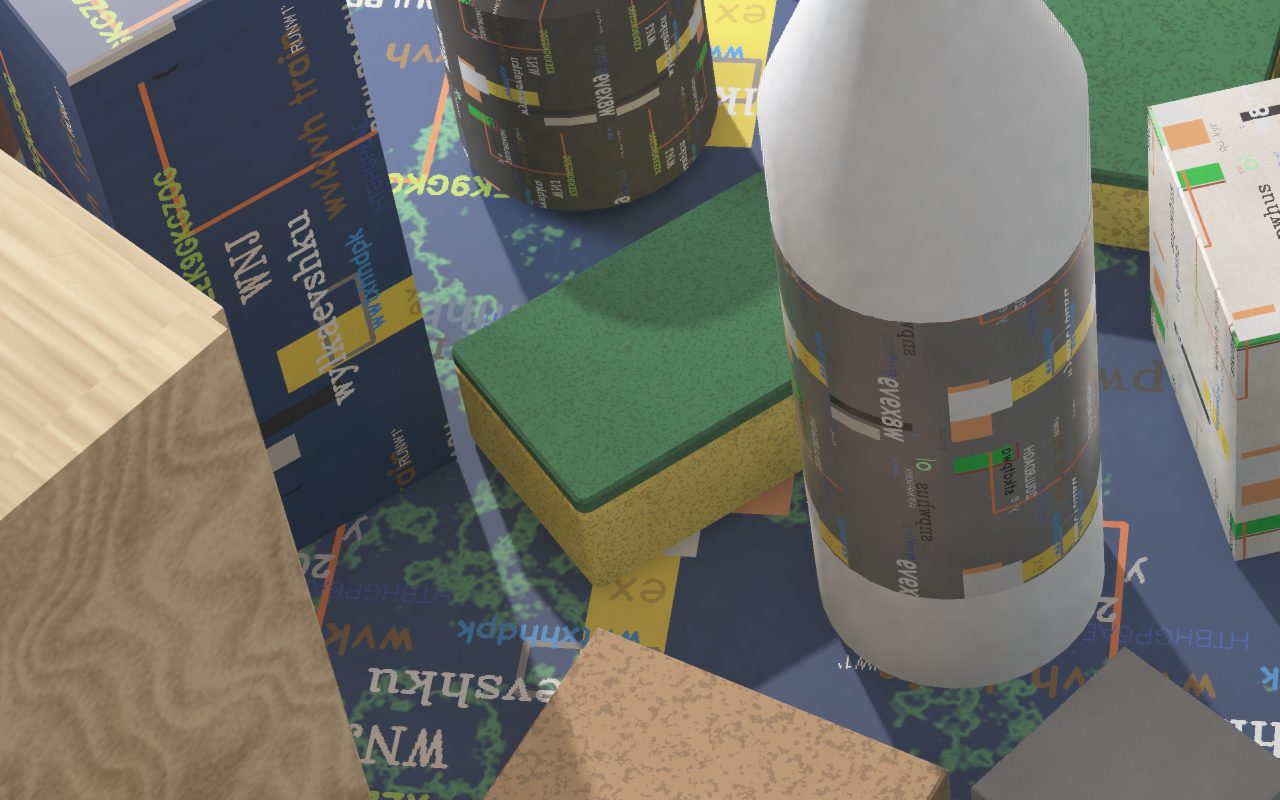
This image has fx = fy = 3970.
Can you measure the sponge at pixel (643, 388) to pixel (347, 200)? Tell me briefly.
Answer:
Around 10.3 cm, point to point.
the depth at pixel (636, 281)? Tell me briefly.
Answer:
Depth: 107.7 cm.
In this picture, how far from the camera is the sponge at pixel (643, 388)? Tell me briefly.
Answer:
That's 105.4 cm.
Estimate the distance from the camera to pixel (347, 200). Tell me briefly.
Answer:
About 100.2 cm.
Find the depth of pixel (1190, 217). Tell me briefly.
Answer:
About 100.3 cm from the camera.
If I'm looking through this camera, how far away is pixel (1249, 59)? Tell me briefly.
Answer:
It's roughly 111.2 cm from the lens.
